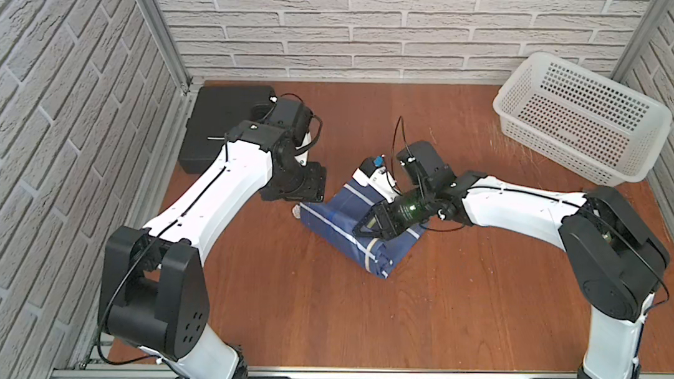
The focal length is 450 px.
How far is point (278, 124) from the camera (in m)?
0.699
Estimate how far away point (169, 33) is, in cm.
113.8
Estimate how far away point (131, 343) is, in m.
0.462
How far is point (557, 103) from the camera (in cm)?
118.2
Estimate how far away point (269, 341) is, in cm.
82.3
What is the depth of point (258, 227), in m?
0.963
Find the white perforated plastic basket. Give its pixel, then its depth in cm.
(603, 131), 112.0 cm
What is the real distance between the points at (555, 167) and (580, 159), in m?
0.089
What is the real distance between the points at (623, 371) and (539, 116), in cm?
65.3
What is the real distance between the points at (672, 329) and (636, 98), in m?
0.505
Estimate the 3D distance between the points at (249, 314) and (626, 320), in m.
0.635
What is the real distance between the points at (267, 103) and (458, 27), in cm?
51.2
